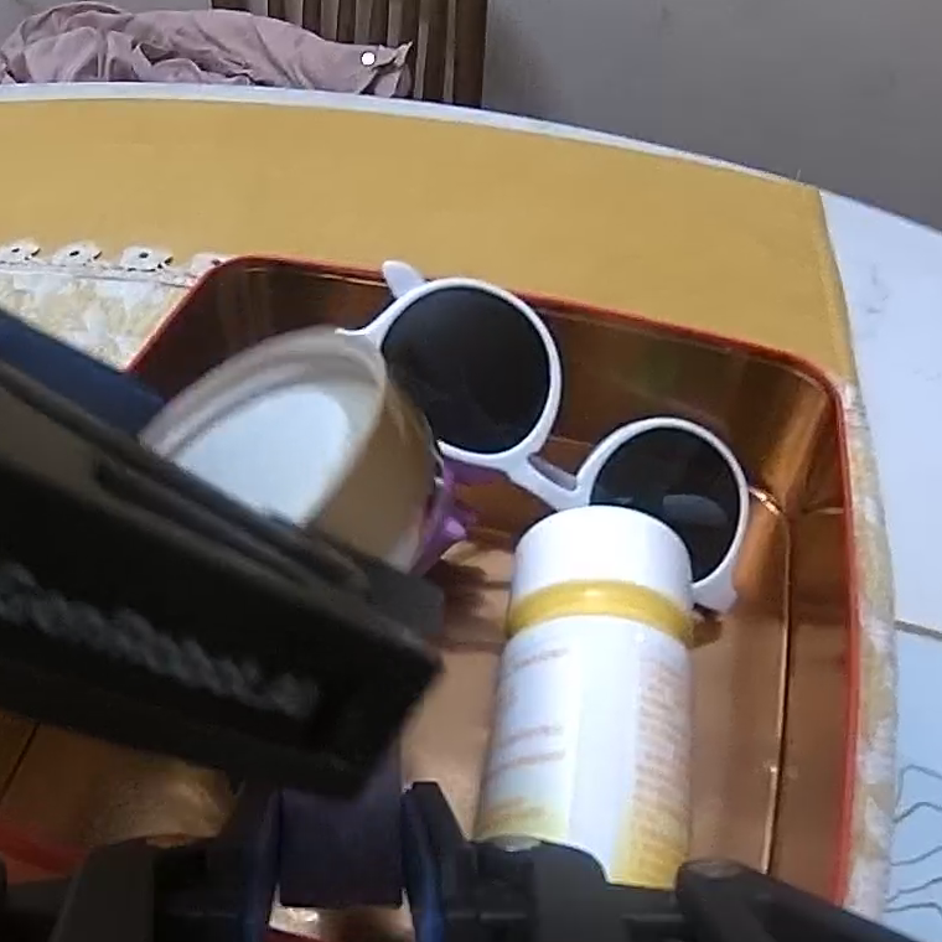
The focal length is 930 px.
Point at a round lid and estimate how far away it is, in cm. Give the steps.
Location: (581, 543)
Opposite edges: (517, 549), (689, 562)
Size in the image = √((689 − 517)² + (562 − 549)²) = 172 px
Actual size ≈ 4.1 cm
Depth = focal length × actual size / size in the image = 930 × 4.1 / 172 = 22.2 cm
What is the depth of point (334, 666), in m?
0.09
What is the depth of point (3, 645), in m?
0.07
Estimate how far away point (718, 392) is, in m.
0.24
